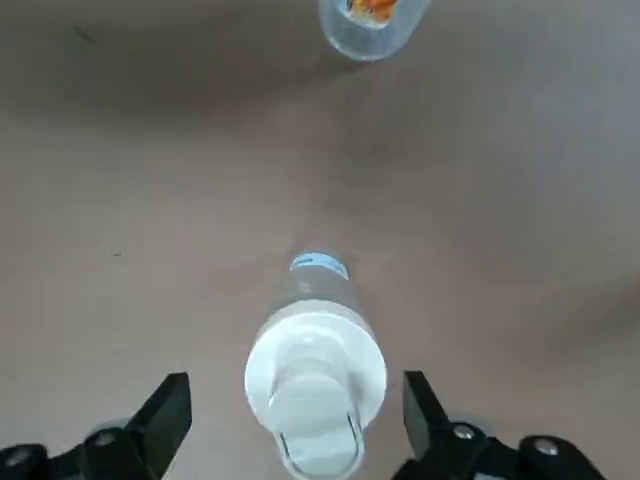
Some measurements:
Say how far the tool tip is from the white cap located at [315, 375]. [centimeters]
3.8 centimeters from the fingertips.
